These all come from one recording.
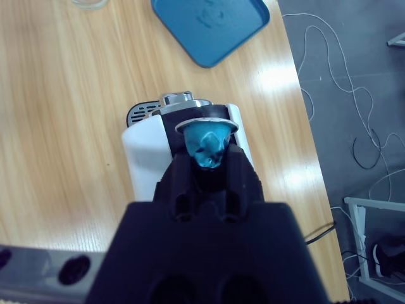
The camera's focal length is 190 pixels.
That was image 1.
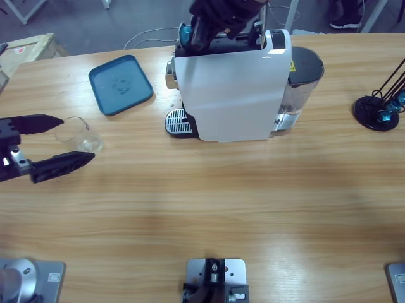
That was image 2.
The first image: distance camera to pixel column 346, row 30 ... 177 cm
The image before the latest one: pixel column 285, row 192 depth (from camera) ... 42 cm
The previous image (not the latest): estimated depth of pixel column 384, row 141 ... 184 cm
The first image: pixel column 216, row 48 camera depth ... 38 cm
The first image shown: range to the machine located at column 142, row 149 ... 13 cm
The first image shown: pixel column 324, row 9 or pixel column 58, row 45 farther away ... pixel column 324, row 9
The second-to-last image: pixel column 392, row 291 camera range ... 135 cm
